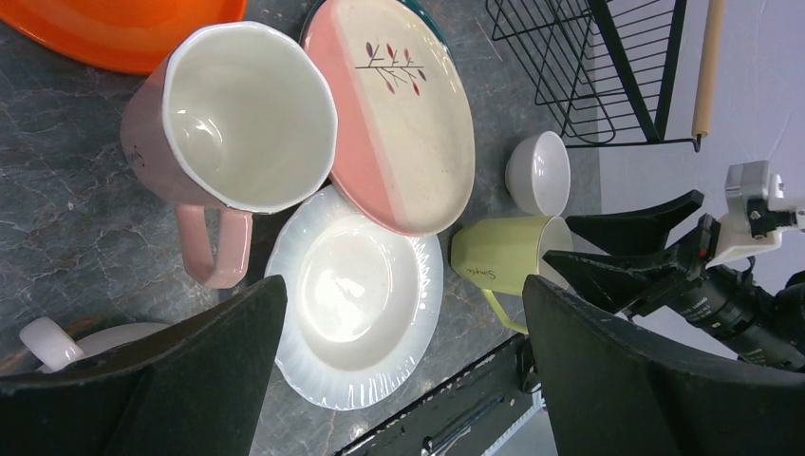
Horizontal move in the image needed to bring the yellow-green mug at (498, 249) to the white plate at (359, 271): left.
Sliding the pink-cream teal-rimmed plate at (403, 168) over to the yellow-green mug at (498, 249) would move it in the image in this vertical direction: down.
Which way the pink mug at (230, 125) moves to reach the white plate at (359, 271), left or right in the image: right.
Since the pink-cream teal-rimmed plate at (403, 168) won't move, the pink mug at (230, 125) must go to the right in the image to meet it.
